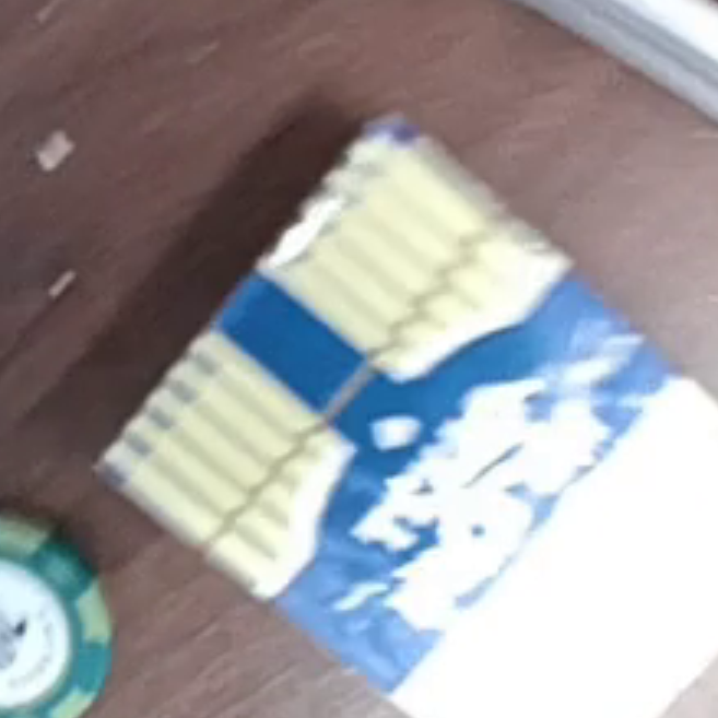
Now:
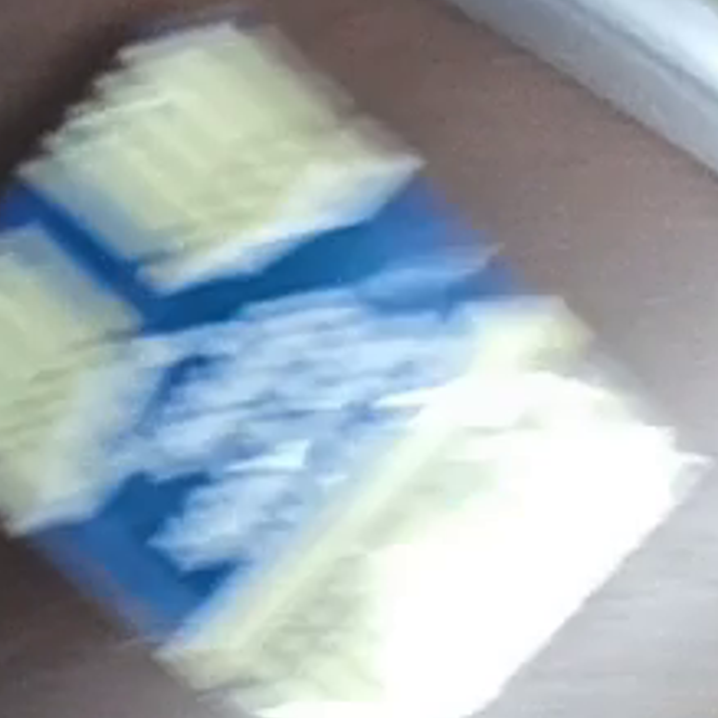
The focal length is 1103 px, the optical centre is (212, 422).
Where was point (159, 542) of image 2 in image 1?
[373, 599]
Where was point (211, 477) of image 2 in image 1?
[421, 541]
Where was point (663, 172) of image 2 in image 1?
out of view
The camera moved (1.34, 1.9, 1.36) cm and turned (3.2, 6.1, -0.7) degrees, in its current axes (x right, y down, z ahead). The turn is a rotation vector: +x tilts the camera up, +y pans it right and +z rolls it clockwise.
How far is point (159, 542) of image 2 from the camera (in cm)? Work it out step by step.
In image 1: (373, 599)
Lens distortion: small
With the camera's turn undone = (373, 599) rotated by (-3.2, -6.1, 0.7) degrees = (253, 662)
Parallax in y = 662 - 542 = 120 px
Pixels from centre = 662 - 422 = 240 px
Depth = (focal length · move down - pixels from centre · move ahead) / parallax = (1103 · 1.9 - 240 · 1.36) / 120 = (2095.7 - 326.4) / 120 = 1769.3 / 120 = 14.7 cm
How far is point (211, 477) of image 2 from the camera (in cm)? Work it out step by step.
In image 1: (421, 541)
Lens distortion: small
With the camera's turn undone = (421, 541) rotated by (-3.2, -6.1, 0.7) degrees = (301, 603)
Parallax in y = 603 - 477 = 126 px
Pixels from centre = 603 - 422 = 181 px
Depth = (focal length · move down - pixels from centre · move ahead) / parallax = (1103 · 1.9 - 181 · 1.36) / 126 = (2095.7 - 246.16) / 126 = 1849.54 / 126 = 14.7 cm
